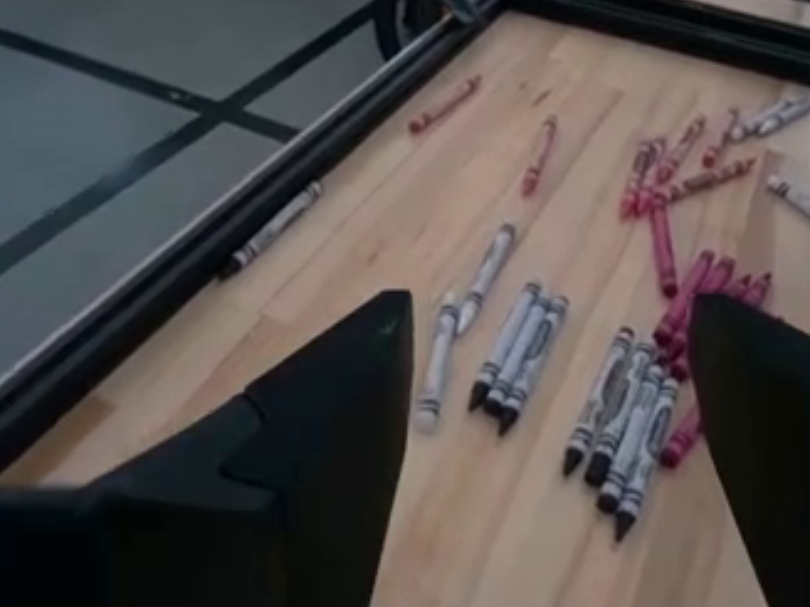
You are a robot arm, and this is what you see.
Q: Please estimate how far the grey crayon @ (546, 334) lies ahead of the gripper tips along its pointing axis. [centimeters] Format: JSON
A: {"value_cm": 25.5}
